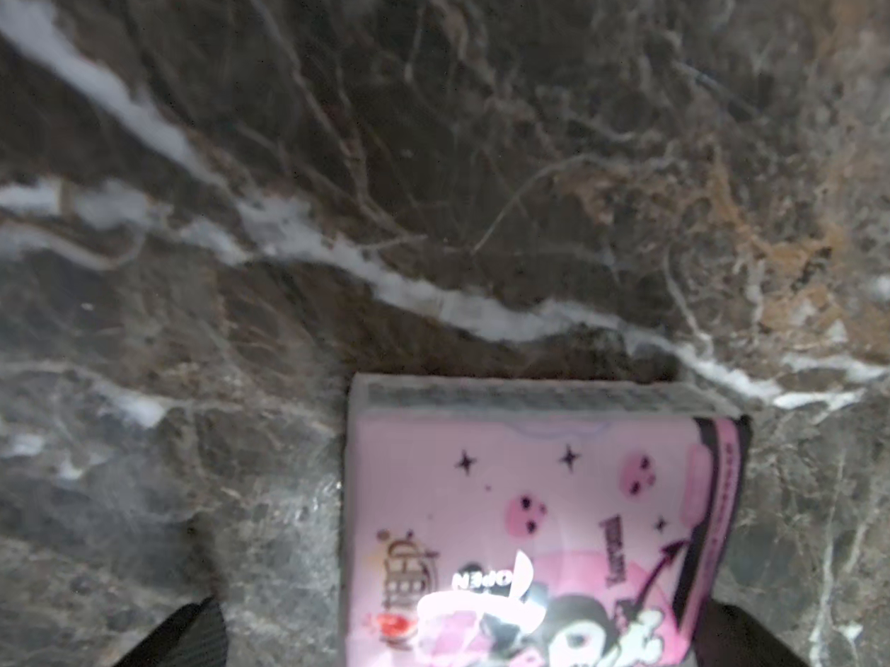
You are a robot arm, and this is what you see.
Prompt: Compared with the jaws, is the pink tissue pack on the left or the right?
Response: Right

